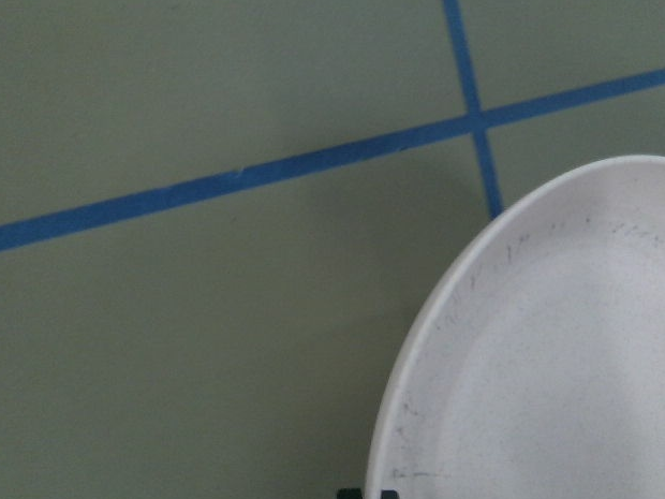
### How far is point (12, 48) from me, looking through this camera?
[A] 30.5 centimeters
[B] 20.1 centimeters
B

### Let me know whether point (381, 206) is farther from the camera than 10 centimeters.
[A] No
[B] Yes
B

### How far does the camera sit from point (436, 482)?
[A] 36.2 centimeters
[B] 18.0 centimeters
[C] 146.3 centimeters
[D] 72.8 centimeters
B

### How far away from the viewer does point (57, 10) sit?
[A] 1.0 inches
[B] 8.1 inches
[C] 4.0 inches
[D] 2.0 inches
B

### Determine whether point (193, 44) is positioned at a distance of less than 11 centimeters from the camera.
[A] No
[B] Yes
A

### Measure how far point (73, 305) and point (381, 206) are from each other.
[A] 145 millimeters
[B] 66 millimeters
A

